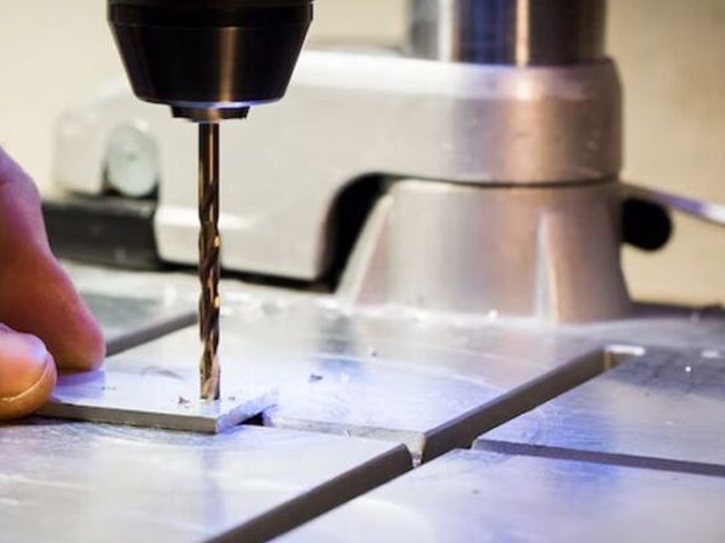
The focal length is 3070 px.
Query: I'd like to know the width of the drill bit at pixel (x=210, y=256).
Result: 0.4 cm.
